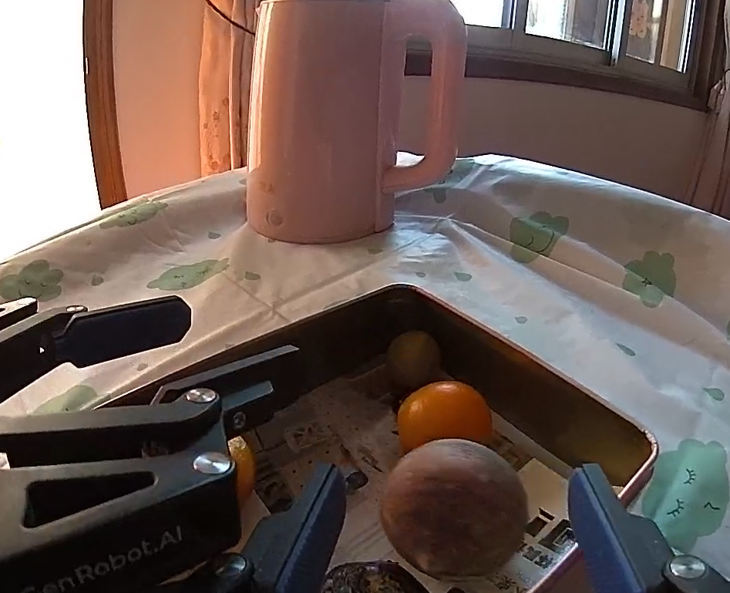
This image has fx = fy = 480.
The camera is separated from pixel [611, 49] by 56 in.
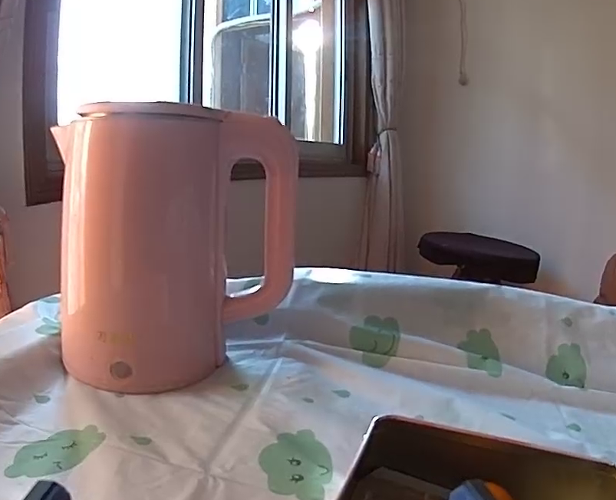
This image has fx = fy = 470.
The camera is separated from pixel [410, 228] by 104 in.
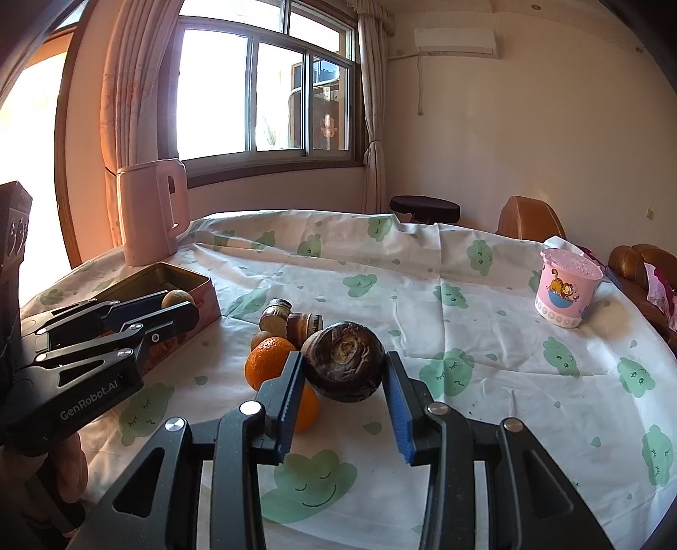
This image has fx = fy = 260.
The camera is separated from pixel [421, 478] by 5 in.
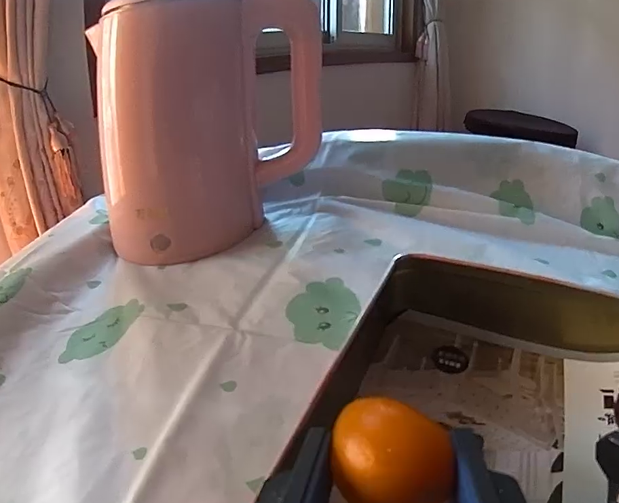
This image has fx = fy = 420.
The camera is separated from pixel [134, 23] by 10 in.
